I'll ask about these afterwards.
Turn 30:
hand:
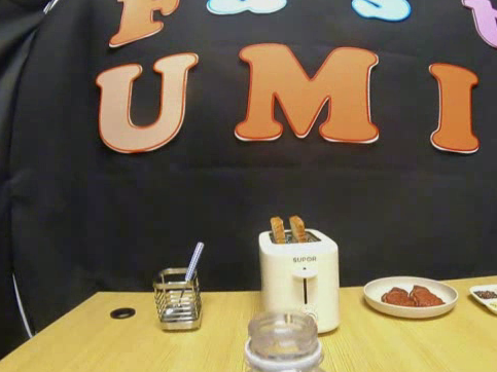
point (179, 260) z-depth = 0.806 m.
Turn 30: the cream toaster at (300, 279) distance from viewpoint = 0.468 m.
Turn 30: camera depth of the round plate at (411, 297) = 0.561 m.
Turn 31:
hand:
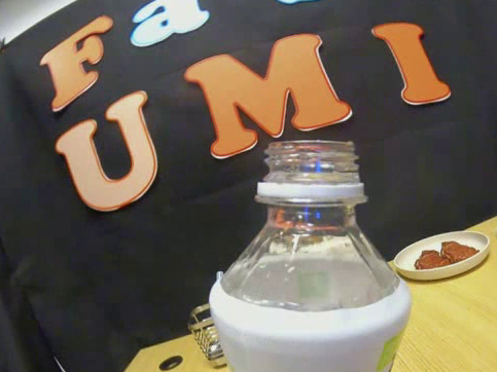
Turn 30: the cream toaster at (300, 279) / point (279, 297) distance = 0.048 m.
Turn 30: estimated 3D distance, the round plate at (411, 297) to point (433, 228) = 0.296 m.
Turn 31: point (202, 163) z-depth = 0.798 m.
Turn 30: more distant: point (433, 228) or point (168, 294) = Point (433, 228).
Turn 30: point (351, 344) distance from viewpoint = 0.432 m.
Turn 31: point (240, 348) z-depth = 0.079 m.
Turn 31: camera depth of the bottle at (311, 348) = 0.069 m.
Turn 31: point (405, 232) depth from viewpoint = 0.746 m.
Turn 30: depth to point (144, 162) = 0.831 m.
